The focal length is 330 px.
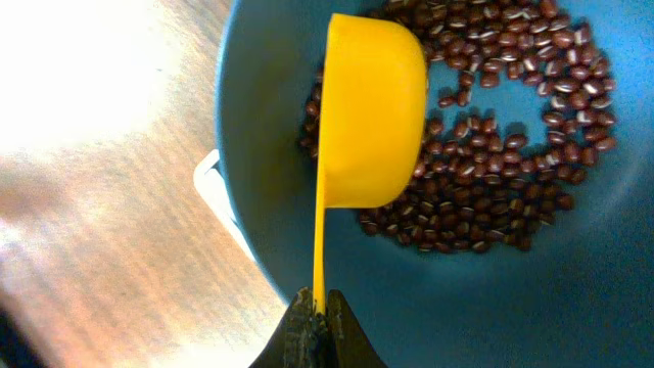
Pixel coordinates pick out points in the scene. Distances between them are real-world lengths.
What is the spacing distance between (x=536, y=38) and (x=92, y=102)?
27.2 cm

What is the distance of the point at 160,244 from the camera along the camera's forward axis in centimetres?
24.4

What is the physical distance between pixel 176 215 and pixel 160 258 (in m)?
0.038

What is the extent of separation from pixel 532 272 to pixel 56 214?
0.327m

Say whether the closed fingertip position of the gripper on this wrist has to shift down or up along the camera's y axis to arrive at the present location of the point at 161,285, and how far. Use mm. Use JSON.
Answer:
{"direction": "down", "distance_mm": 43}

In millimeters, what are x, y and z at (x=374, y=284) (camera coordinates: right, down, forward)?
(21, 42, 138)

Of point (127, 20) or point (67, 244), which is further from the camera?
point (67, 244)

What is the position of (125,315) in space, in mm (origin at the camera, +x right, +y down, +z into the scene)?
(-160, 107, 265)

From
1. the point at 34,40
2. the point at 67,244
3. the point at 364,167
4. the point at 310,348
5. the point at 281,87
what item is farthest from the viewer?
the point at 67,244

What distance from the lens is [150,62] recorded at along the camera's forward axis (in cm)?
21.9

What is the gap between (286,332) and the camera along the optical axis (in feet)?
0.219

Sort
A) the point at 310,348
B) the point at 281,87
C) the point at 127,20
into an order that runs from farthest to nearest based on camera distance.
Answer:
the point at 127,20 → the point at 281,87 → the point at 310,348

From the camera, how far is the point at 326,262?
0.133m

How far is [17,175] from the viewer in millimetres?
266

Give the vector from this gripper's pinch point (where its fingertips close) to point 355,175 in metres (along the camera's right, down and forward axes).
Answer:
(0.010, -0.037, 0.014)

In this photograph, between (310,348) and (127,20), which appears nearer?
(310,348)

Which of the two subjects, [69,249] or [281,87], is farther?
[69,249]

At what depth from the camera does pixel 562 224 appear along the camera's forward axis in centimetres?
14.0

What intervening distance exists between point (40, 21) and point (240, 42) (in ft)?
0.758

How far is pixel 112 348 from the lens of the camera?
0.275 m

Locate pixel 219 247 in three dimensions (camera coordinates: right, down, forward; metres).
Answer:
(-0.073, 0.045, 0.232)

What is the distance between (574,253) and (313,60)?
0.132m

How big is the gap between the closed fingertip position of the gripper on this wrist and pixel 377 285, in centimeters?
4.9

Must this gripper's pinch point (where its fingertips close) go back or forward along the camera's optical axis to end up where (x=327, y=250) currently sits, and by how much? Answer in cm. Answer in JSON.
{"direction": "forward", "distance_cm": 4.2}

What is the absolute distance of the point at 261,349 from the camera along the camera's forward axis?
0.239 meters

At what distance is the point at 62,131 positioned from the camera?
0.247 meters

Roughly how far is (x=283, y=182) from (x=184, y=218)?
0.136 meters
